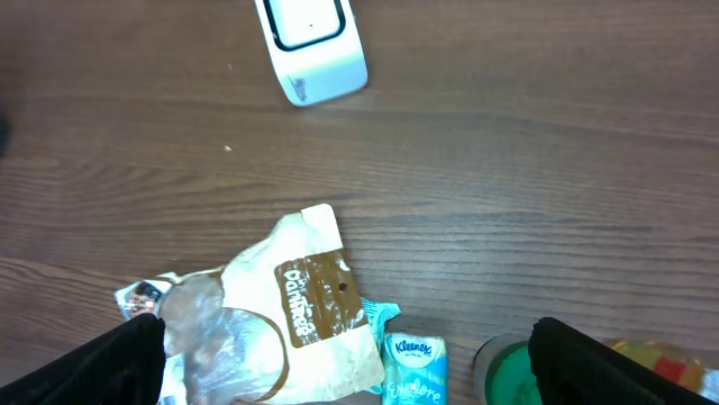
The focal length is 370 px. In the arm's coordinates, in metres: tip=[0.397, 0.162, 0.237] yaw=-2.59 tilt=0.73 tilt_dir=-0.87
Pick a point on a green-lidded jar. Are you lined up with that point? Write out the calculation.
Green-lidded jar: pixel (506, 381)
Where the gripper would land if lowered straight down: (391, 318)
Offset right in the picture ≈ 0.074 m
Offset up in the picture ≈ -0.036 m
Picture right, in the arm's axes = (cos(yaw), sin(yaw)) = (cos(-2.59), sin(-2.59)) = (-0.852, -0.524)
Picture up, in the arm's axes = (-sin(yaw), cos(yaw)) = (0.524, -0.852)
Move = offset right × picture right + offset up × picture up = 0.074 × (-0.852, -0.524) + (-0.036) × (0.524, -0.852) = (-0.082, -0.008) m
Target = tip + move = (0.397, 0.162) + (-0.082, -0.008) = (0.315, 0.154) m
Distance to move = √((-0.082)² + (-0.008)²) = 0.082 m
Lined up (within 0.02 m)? 0.082 ≥ 0.02, so no
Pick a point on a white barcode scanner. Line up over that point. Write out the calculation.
White barcode scanner: pixel (308, 26)
Where the gripper would land if lowered straight down: (391, 318)
Offset right in the picture ≈ -0.074 m
Offset up in the picture ≈ 0.267 m
Picture right, in the arm's axes = (cos(yaw), sin(yaw)) = (cos(-2.59), sin(-2.59)) = (-0.852, -0.524)
Picture up, in the arm's axes = (-sin(yaw), cos(yaw)) = (0.524, -0.852)
Move = offset right × picture right + offset up × picture up = -0.074 × (-0.852, -0.524) + 0.267 × (0.524, -0.852) = (0.203, -0.189) m
Target = tip + move = (0.397, 0.162) + (0.203, -0.189) = (0.600, -0.027) m
Distance to move = √(0.203² + (-0.189)²) = 0.277 m
Already lined up (within 0.02 m)? 0.277 ≥ 0.02, so no
